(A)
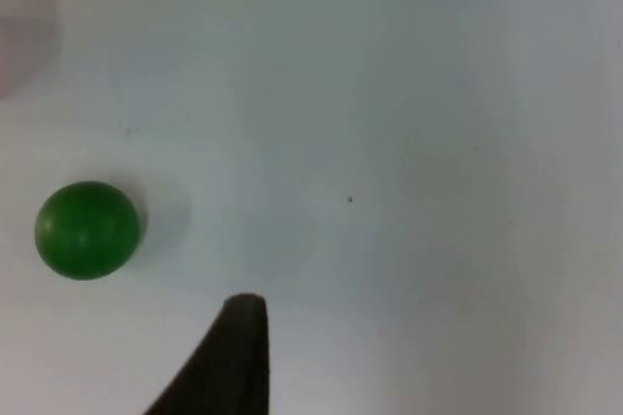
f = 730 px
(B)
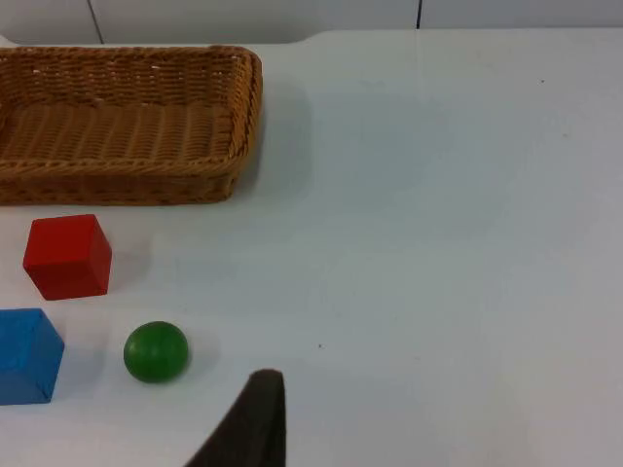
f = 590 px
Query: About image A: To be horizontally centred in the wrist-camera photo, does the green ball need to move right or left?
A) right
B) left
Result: A) right
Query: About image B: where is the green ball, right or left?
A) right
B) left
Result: B) left
